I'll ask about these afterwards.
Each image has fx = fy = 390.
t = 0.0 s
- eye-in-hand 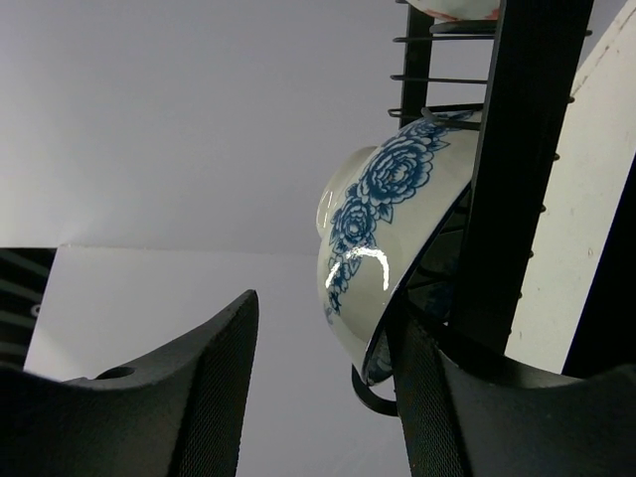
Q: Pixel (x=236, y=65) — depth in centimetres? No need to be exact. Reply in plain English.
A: 39 cm.
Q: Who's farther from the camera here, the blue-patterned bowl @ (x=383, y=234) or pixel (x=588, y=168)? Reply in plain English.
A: That would be pixel (x=588, y=168).
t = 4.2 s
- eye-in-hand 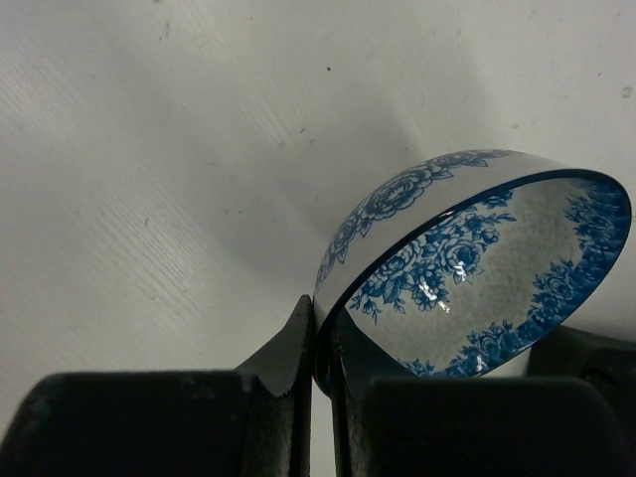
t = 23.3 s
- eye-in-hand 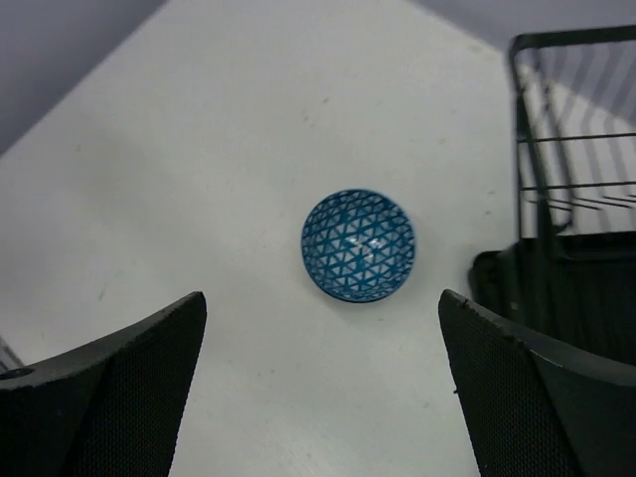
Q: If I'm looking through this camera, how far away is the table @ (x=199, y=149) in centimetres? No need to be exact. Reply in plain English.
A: 52 cm, roughly.
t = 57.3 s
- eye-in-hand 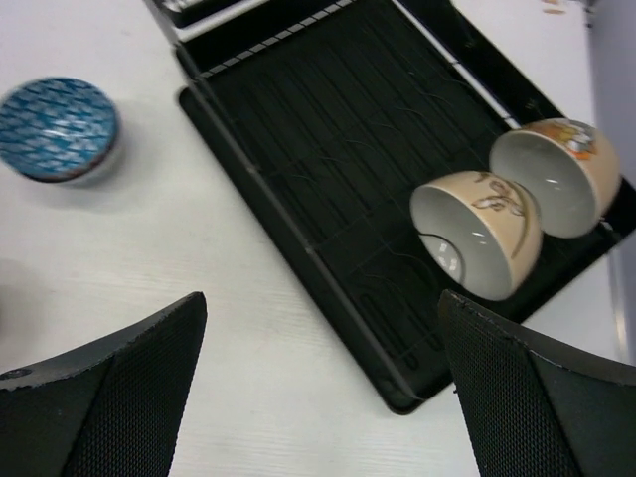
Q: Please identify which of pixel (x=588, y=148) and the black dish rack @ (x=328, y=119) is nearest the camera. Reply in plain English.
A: Should be pixel (x=588, y=148).
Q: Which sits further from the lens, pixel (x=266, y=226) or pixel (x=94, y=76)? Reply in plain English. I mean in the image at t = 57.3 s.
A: Pixel (x=94, y=76) is further away.
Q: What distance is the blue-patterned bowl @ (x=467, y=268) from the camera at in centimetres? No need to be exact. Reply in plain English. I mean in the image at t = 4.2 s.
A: Close to 18 cm.
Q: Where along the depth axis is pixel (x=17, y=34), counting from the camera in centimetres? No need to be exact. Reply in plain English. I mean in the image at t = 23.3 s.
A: About 51 cm.
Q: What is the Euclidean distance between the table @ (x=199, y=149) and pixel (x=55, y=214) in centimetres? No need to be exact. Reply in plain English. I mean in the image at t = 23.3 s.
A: I'd say 21 cm.
